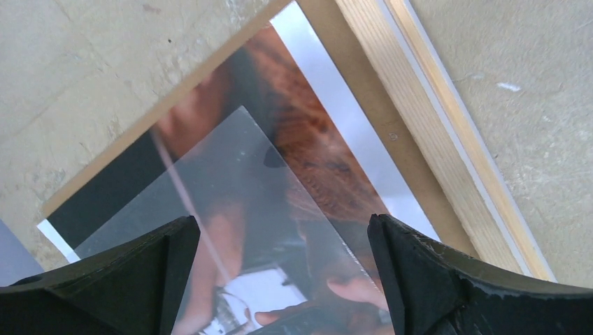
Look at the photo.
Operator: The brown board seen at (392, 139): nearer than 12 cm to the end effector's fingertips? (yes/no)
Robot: yes
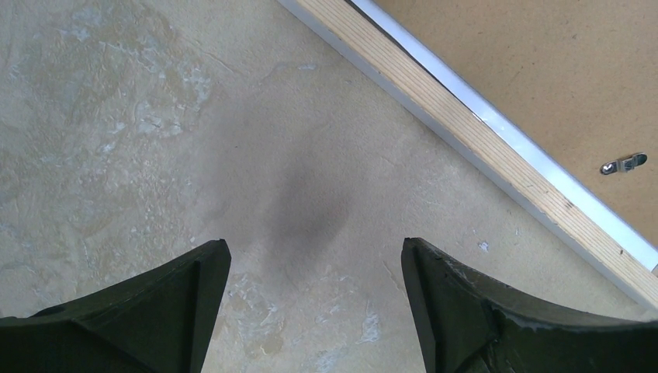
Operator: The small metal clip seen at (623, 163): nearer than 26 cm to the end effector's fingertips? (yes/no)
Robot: yes
